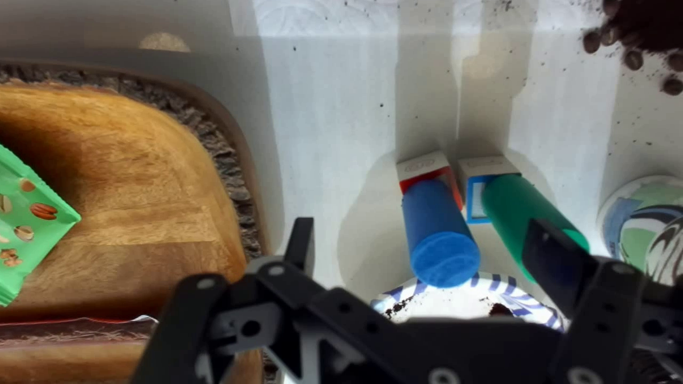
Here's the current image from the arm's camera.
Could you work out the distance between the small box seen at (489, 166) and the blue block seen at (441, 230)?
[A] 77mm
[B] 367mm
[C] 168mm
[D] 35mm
[A] 77mm
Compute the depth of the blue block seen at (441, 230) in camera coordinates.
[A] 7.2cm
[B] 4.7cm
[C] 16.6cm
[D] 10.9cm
[C] 16.6cm
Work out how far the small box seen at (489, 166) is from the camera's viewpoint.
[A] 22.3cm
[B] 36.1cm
[A] 22.3cm
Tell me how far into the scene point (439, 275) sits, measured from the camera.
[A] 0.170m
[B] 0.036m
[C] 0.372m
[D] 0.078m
[A] 0.170m
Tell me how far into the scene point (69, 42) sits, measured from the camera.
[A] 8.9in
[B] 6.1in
[A] 8.9in
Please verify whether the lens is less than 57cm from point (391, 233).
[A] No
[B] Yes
[B] Yes
